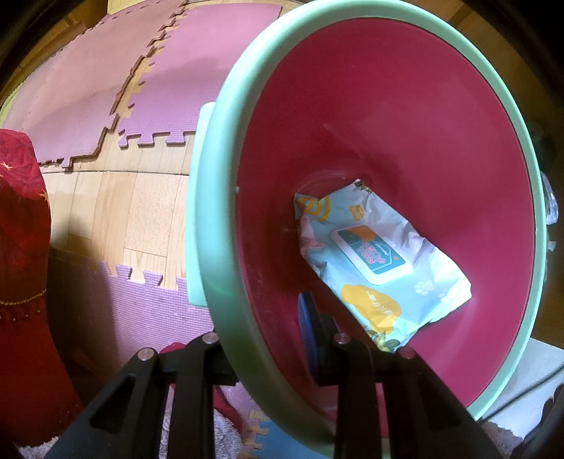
### At what distance from the camera does the spot at pixel (417, 173) appear?
Around 18.9 cm

### Range to the spot at pixel (108, 340)?
Around 28.5 cm

### Which is nearer to us in this shot, the spot at pixel (138, 303) or the spot at pixel (400, 76)?
The spot at pixel (400, 76)

### If I'm looking through this camera, how far away is the spot at pixel (124, 137)?
Around 28.1 cm

### please estimate depth for the spot at pixel (446, 201)
Around 17.5 cm

